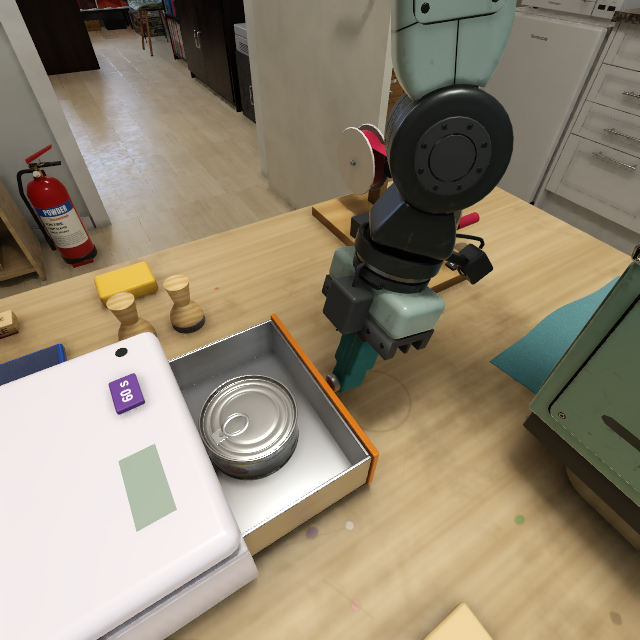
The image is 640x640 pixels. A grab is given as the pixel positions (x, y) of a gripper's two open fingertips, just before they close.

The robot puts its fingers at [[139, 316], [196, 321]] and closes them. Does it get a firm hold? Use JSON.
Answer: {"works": false, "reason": "misses"}

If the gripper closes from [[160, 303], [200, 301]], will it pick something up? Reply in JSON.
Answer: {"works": true}

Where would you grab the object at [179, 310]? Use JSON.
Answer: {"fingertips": [[160, 307], [203, 294]]}

